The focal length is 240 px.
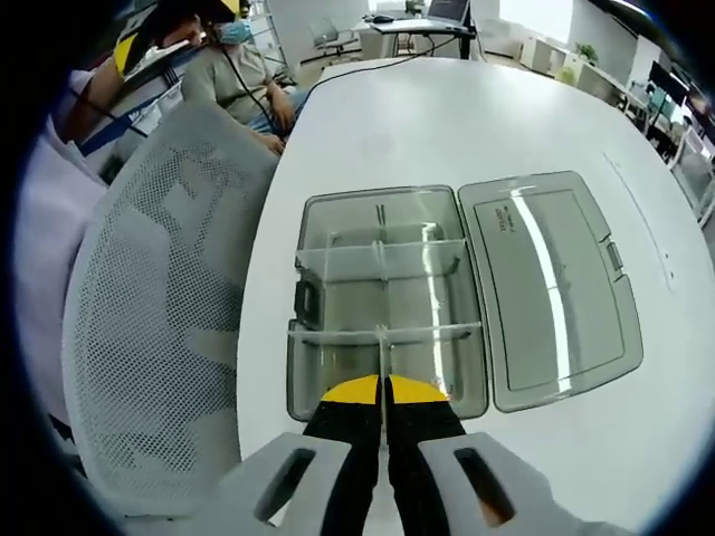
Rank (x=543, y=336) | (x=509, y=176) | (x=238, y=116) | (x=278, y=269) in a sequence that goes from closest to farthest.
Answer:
(x=543, y=336) → (x=278, y=269) → (x=509, y=176) → (x=238, y=116)

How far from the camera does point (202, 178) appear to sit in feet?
0.67

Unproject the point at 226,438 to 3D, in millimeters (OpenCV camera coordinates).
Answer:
(-144, 161, 151)

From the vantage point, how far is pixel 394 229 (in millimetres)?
207

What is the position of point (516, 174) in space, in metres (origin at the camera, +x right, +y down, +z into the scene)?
(0.171, -0.118, 0.230)

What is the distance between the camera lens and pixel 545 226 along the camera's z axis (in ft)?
0.45

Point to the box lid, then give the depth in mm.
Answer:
(553, 290), 119 mm

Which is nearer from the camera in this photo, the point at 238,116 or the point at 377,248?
the point at 377,248

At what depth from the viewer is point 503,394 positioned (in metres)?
0.10

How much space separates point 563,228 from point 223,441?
1.126ft

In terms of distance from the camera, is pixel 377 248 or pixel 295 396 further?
pixel 377 248

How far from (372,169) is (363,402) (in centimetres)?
23.7

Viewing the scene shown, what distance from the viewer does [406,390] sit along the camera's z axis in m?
0.09

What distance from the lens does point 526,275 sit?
13.0cm

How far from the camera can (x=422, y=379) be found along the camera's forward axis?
15.5 centimetres

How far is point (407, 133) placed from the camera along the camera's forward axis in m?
0.28

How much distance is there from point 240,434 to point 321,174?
28.8cm

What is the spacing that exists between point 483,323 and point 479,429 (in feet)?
0.30
